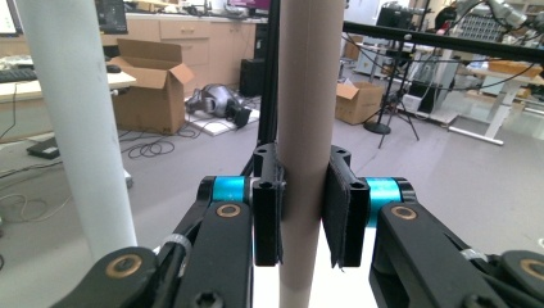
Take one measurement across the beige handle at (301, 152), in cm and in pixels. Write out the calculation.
True span ≈ 1.7 cm
Endpoints: (277, 151), (328, 155)
Span in the image = sqrt((328 - 277)^2 + (155 - 151)^2) = 51 px
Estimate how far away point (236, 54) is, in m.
3.276
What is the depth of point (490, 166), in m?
2.314
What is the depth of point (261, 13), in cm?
359.3
